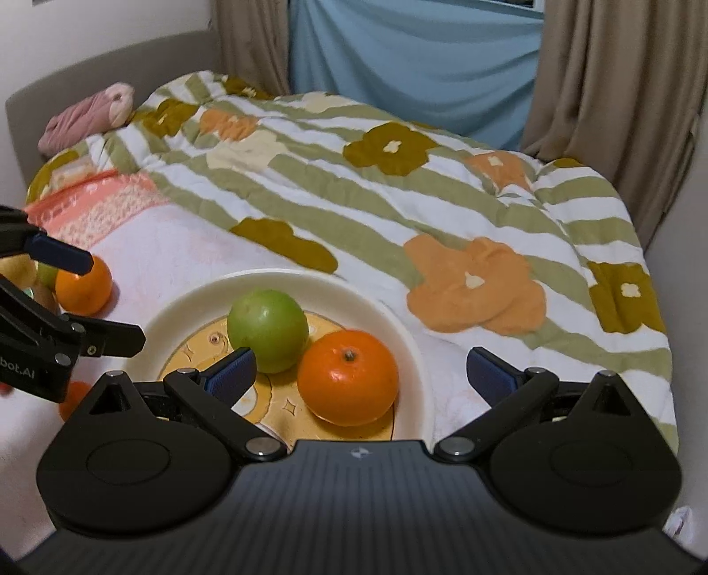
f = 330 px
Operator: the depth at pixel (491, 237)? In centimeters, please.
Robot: 62.3 centimeters
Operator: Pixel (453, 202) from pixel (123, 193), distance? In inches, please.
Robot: 24.2 inches
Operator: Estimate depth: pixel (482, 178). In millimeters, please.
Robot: 741 millimeters
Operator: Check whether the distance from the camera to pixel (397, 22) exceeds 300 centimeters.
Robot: No
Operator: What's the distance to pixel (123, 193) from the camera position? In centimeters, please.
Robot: 38.0 centimeters
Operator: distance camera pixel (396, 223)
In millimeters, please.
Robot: 646 millimeters
